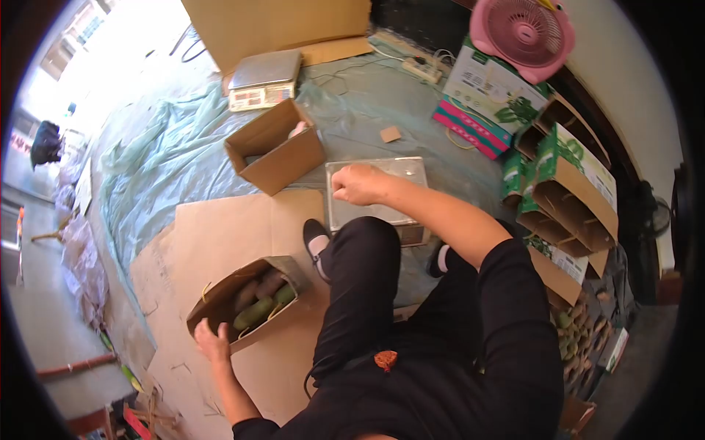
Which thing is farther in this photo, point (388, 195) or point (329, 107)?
point (329, 107)

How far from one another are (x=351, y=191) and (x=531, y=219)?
26.40 inches

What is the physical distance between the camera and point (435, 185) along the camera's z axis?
2.717 ft

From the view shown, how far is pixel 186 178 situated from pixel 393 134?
94.9 centimetres

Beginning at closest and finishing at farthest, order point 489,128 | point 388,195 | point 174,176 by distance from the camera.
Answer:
point 388,195 → point 489,128 → point 174,176

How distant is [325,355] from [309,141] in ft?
1.897

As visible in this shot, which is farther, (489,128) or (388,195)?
(489,128)

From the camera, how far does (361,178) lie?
0.339 meters

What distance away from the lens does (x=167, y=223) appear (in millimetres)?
817

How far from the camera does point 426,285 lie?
29.32 inches

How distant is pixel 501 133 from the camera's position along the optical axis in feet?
2.322

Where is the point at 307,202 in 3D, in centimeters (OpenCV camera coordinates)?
(-14.2, -5.9, 81.2)

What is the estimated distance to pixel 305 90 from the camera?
0.867 m

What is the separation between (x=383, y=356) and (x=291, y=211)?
24.74 inches

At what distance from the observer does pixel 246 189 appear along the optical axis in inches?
33.57

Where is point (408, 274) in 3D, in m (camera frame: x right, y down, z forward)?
(0.225, 0.204, 0.782)

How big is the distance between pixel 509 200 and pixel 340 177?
29.76 inches

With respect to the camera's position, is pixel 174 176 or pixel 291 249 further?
pixel 174 176

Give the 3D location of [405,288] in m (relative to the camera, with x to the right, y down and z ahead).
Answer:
(0.214, 0.253, 0.770)

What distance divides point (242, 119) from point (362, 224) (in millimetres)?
844

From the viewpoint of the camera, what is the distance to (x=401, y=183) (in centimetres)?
31.5

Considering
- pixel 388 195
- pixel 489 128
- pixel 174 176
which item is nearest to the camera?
pixel 388 195

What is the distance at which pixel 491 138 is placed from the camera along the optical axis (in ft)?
2.404
